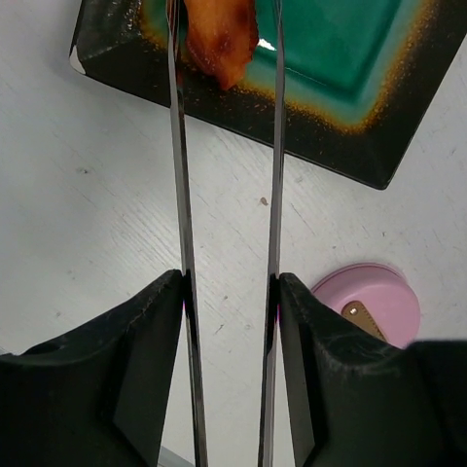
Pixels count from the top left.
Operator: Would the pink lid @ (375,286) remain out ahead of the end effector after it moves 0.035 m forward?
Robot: Yes
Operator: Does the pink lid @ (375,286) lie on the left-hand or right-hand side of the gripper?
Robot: Right
